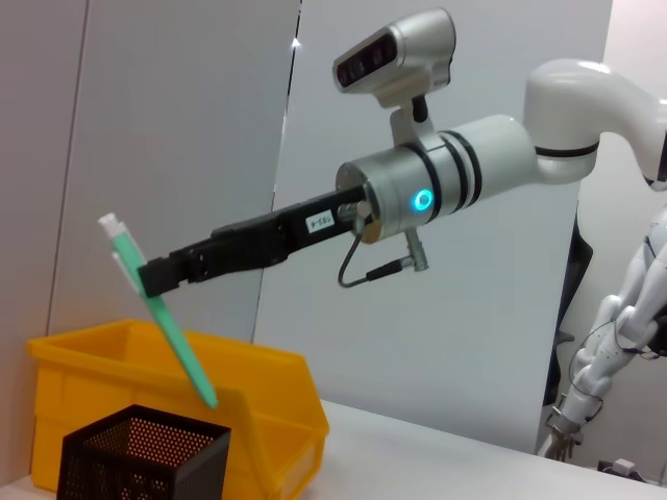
sensor-to-point (215, 339) distance - 23.5 inches
closer one (point (600, 356), point (87, 430)) - point (87, 430)
farther from camera (point (60, 44) vs point (614, 431)) - point (614, 431)
